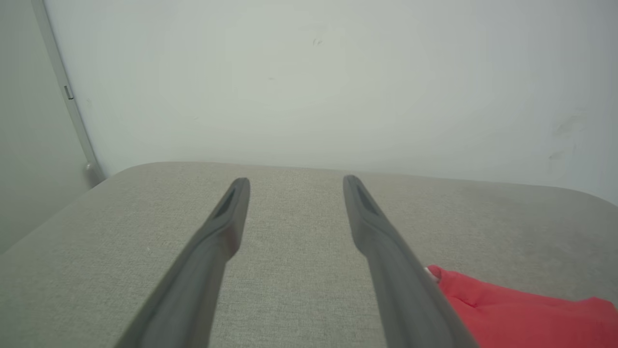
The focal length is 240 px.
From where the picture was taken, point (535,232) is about 35.2 centimetres away.
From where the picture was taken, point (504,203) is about 42.4 centimetres away.
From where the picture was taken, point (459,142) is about 67.5 centimetres away.
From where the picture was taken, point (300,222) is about 34.2 centimetres away.
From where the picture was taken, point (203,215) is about 34.5 centimetres away.
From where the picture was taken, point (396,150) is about 69.0 centimetres away.
